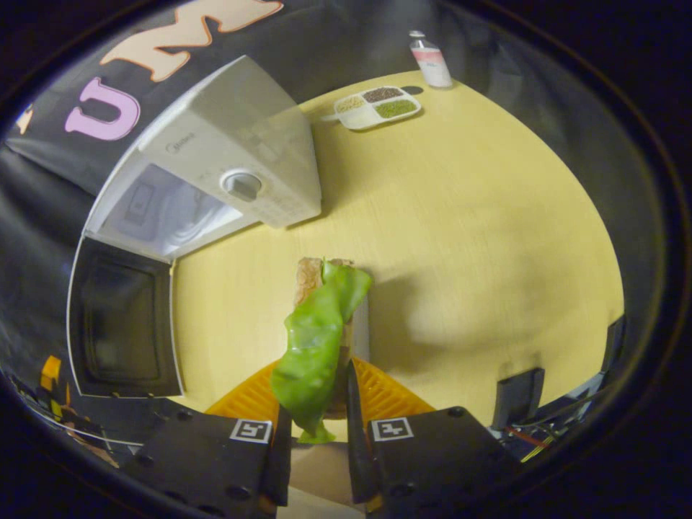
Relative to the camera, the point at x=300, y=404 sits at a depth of 8.6 centimetres.
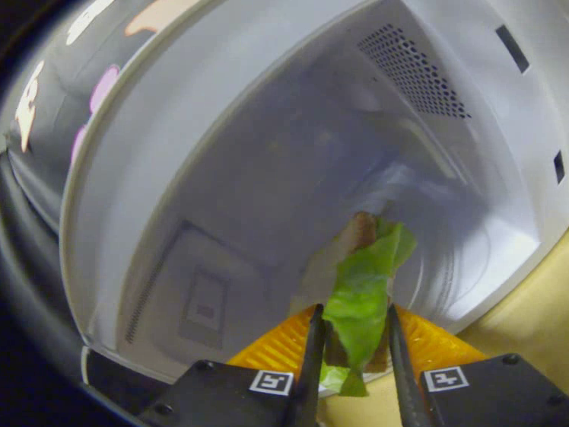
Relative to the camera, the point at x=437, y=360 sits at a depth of 6.5 centimetres.
